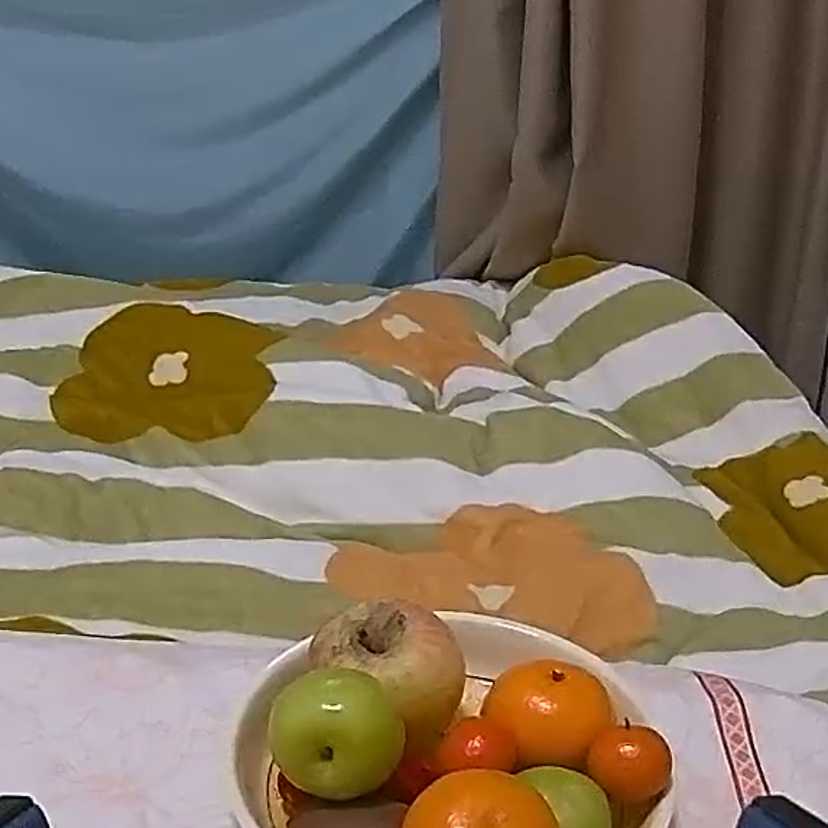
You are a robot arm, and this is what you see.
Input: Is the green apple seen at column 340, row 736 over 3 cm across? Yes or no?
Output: Yes.
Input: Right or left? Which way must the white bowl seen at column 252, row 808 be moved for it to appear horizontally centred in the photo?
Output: Right.
